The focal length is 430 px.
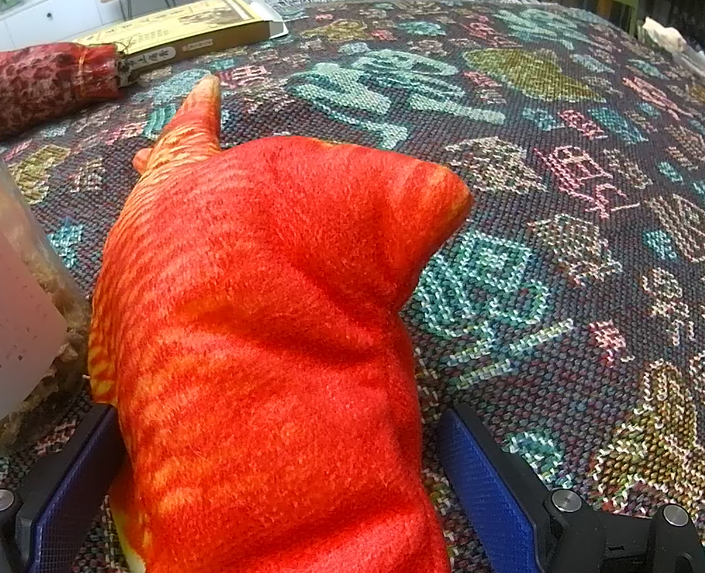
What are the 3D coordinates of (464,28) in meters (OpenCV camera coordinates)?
(0.112, -0.232, 0.339)

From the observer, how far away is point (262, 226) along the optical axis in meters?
0.085

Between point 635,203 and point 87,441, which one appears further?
point 635,203

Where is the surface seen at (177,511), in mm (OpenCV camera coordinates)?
(-29, 39, 64)

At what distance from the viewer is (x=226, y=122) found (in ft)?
0.710

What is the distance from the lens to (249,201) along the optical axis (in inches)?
3.42

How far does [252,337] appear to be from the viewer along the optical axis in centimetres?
7.7

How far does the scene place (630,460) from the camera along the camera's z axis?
0.342ft

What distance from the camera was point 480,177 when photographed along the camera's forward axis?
0.188 meters

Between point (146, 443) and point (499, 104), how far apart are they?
25.1 centimetres

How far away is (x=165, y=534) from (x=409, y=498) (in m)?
0.044

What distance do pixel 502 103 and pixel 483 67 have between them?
57 mm

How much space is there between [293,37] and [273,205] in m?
0.286

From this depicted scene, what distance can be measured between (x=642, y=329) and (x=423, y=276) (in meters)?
0.089

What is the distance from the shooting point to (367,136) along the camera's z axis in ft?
0.677

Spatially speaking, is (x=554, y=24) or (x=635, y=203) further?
(x=554, y=24)

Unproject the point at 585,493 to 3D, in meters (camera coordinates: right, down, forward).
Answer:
(0.069, 0.057, 0.100)

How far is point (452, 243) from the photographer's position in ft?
0.527

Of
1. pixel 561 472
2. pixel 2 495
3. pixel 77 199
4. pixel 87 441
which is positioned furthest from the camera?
pixel 77 199

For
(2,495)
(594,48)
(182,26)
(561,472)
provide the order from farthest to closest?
1. (594,48)
2. (182,26)
3. (561,472)
4. (2,495)

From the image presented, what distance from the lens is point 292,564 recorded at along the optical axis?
6.0cm

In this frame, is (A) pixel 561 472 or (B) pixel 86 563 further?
(A) pixel 561 472

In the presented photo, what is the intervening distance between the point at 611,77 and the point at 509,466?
0.357m
